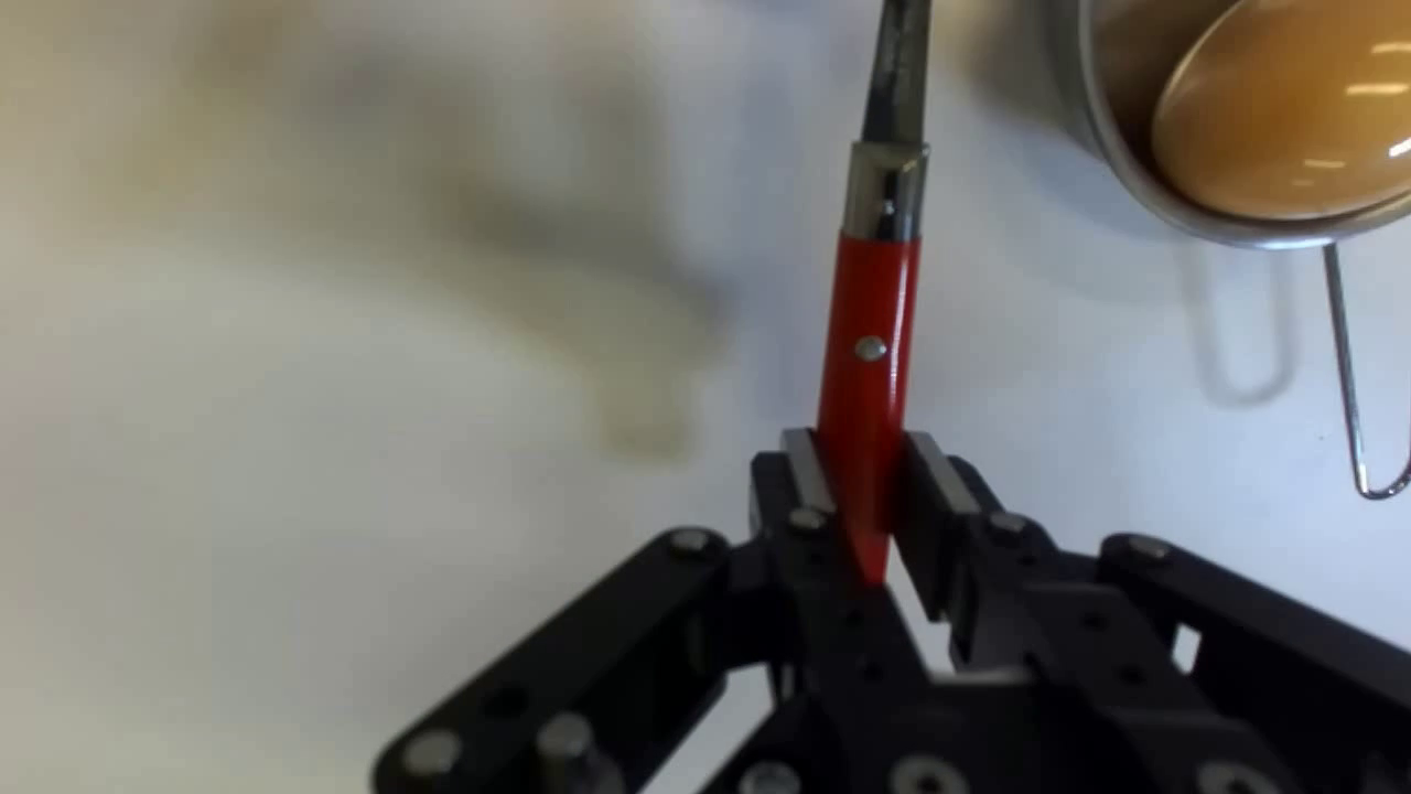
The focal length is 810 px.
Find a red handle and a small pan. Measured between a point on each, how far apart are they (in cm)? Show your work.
Red handle: at (874, 279), depth: about 15.0 cm
Small pan: at (1119, 40), depth: about 16.1 cm
Gap in the image plane: about 7.1 cm
Depth gap = 16.1 - 15.0 = 1.1 cm
Distance = sqrt(gap in the image plane^2 + depth gap^2) = sqrt(7.1^2 + 1.1^2) = 7.2 cm
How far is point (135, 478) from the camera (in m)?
0.201
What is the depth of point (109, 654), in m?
0.220
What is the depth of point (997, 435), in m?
0.209
